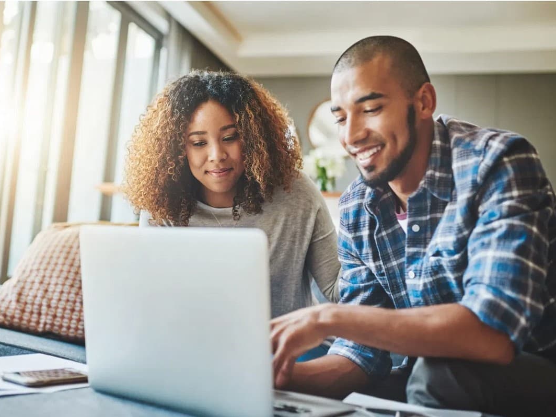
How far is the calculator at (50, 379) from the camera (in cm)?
89.9
